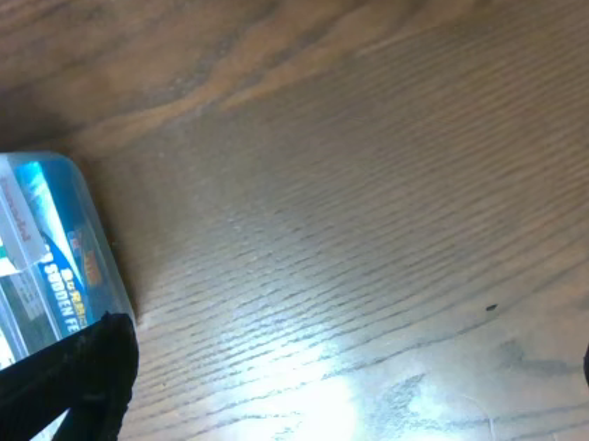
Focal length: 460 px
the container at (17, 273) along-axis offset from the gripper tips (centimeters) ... 8.8
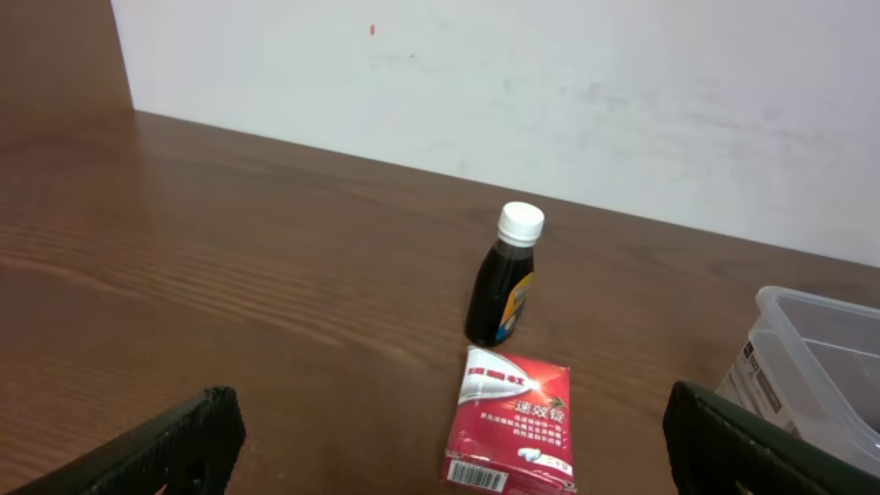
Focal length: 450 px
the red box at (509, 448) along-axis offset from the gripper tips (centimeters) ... 9.6
